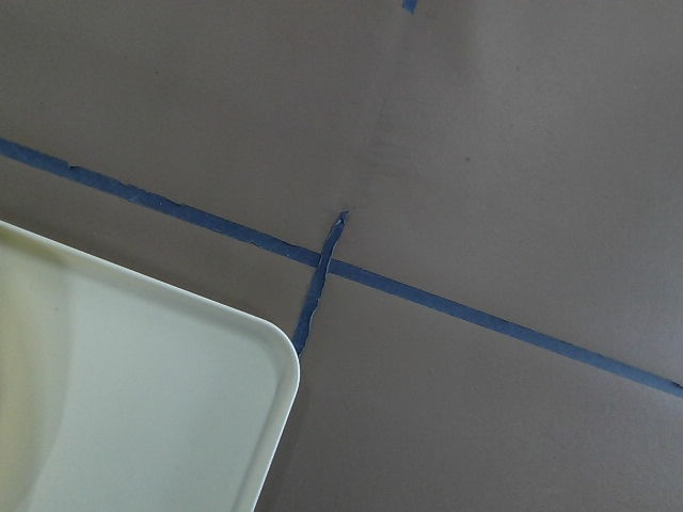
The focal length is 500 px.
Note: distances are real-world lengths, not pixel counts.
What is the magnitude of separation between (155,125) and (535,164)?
0.277 meters

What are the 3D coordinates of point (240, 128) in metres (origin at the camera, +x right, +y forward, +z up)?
(-0.068, 0.332, 0.087)

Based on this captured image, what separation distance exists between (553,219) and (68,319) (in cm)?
33.9

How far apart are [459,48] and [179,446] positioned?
342 mm

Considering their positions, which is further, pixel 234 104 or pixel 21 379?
pixel 234 104

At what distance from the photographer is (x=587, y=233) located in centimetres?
38.5

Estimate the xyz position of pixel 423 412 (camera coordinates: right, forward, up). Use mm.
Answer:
(54, 331, -102)

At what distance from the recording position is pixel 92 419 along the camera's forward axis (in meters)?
0.281

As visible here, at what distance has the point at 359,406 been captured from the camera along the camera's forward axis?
32.1 cm

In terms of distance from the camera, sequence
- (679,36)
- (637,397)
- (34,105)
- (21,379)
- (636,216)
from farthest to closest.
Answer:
(679,36) → (636,216) → (637,397) → (34,105) → (21,379)

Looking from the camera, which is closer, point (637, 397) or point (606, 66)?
point (637, 397)

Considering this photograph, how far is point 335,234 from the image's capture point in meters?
0.336

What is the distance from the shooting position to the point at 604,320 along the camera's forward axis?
37.6 centimetres

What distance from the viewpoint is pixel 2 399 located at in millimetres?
273

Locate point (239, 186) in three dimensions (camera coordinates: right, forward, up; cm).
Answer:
(-6.7, 32.5, 4.8)

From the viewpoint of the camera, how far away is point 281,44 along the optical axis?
0.348m

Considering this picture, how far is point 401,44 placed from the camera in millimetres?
371

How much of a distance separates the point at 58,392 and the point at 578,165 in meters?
0.395

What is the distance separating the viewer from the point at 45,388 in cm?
27.8

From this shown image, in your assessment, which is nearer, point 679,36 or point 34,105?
point 34,105

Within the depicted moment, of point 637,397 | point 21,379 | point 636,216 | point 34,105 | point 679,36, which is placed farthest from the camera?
point 679,36

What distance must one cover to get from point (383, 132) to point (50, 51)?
0.221 metres

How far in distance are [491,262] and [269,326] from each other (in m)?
0.167
